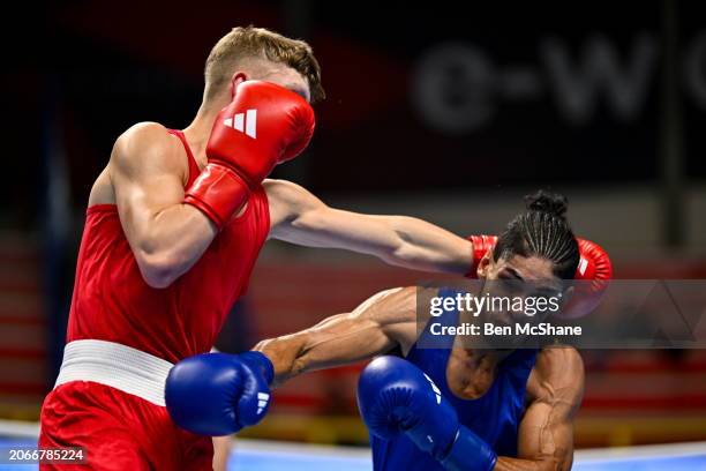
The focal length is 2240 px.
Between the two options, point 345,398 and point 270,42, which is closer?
point 270,42

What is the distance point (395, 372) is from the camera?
5.26m

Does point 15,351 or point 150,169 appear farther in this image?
point 15,351

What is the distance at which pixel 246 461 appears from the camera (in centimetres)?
1054

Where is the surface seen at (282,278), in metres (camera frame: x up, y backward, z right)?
(-0.33, -16.94, -0.54)

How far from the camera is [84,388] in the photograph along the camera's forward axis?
5.06 meters

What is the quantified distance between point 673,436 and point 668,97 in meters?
3.73

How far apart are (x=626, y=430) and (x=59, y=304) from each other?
3.80m

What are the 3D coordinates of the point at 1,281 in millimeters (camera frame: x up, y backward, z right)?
(-344, -16969, -2655)

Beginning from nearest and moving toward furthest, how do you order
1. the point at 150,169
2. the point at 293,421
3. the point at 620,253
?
the point at 150,169 → the point at 293,421 → the point at 620,253

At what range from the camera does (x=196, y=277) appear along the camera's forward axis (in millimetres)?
5184

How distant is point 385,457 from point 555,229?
0.76m

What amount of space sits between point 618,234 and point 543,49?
1865 millimetres

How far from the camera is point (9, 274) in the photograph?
16969 mm

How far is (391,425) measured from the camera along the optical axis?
5332 millimetres

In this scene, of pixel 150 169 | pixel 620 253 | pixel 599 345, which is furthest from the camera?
pixel 620 253

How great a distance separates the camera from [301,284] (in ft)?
55.7

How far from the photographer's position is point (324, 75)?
18.4 metres

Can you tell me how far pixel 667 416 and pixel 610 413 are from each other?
39 centimetres

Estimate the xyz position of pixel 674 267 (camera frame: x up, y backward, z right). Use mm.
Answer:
(-227, -16031, 2294)

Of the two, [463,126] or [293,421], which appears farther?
[463,126]

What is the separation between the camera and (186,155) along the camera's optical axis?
530 cm

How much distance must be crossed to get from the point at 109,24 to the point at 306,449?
9.08 meters
